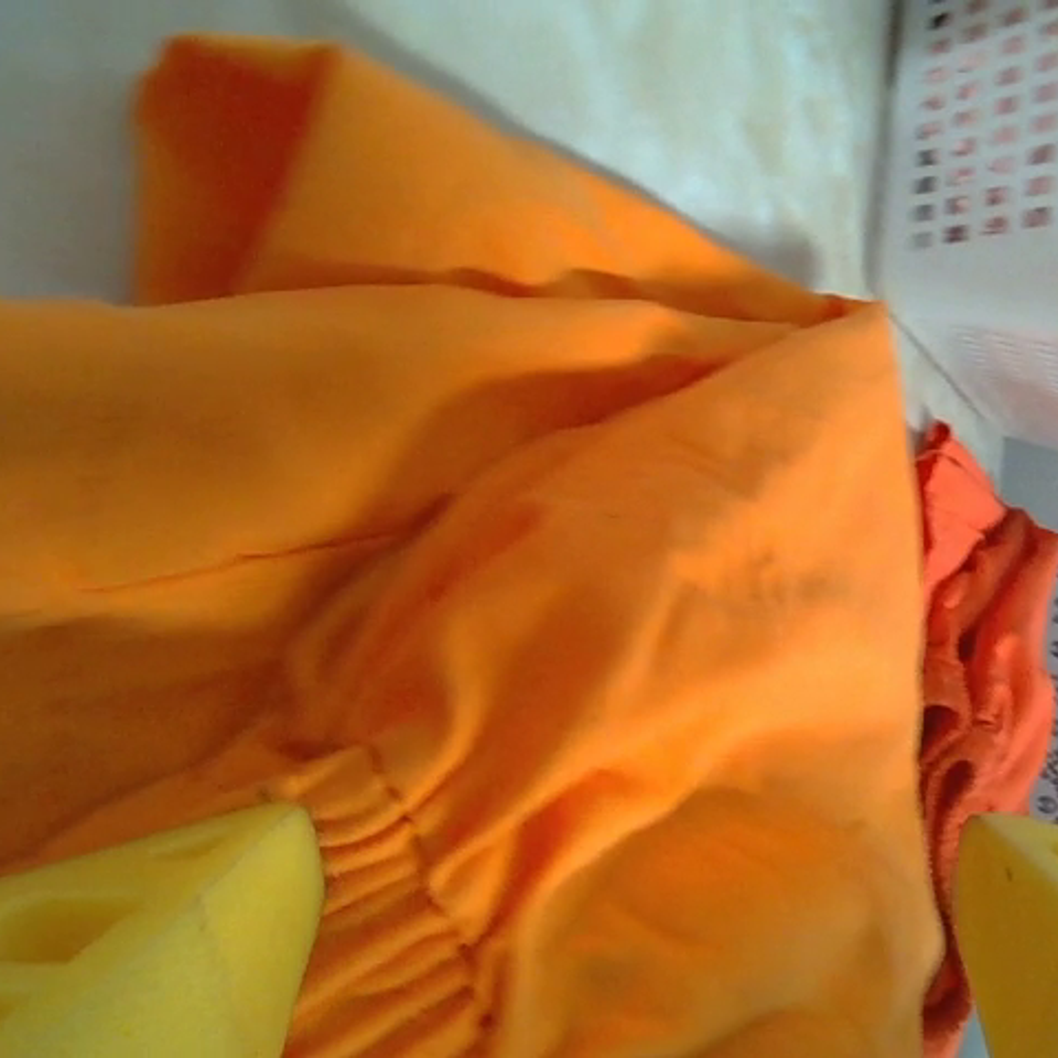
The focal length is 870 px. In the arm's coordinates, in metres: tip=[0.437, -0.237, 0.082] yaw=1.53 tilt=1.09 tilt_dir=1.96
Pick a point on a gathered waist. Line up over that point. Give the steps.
Gathered waist: pixel (378, 882)
Where the gripper would land: (472, 811)
Error right in the picture ≈ -0.009 m
Error up in the picture ≈ -0.007 m
Picture right, in the arm's axes = (cos(yaw), sin(yaw)) = (cos(1.53), sin(1.53)) = (0.041, 0.999)
Picture up, in the arm's axes = (-sin(yaw), cos(yaw)) = (-0.999, 0.041)
Move = error right × picture right + error up × picture up = -0.009 × (0.041, 0.999) + (-0.007) × (-0.999, 0.041) = (0.007, -0.009) m
New position = tip + move = (0.437, -0.237) + (0.007, -0.009) = (0.444, -0.246) m
Distance to move = √(0.007² + (-0.009)²) = 0.011 m
Lined up before moving (within 0.02 m)? 0.011 < 0.02, so yes
